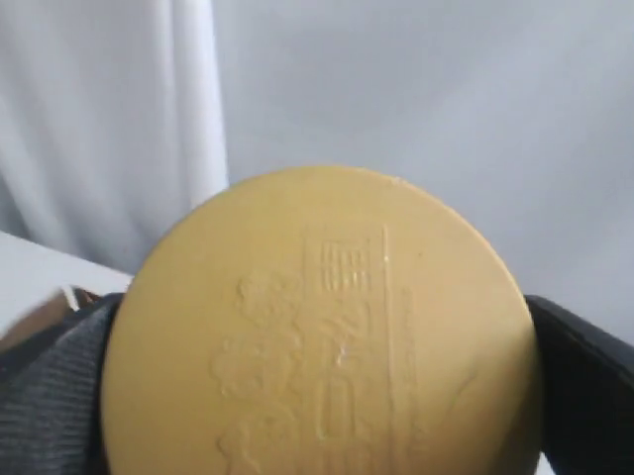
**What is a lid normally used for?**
Closing a container

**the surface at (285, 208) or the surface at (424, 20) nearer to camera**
surface at (285, 208)

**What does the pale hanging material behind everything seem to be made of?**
It seems to be made of fabric.

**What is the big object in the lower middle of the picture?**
It is a round, golden-tan object that looks like a lid with raised markings on top.

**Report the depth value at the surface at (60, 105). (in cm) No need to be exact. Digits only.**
76

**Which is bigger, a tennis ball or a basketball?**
A basketball

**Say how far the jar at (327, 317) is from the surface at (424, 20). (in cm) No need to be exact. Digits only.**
52

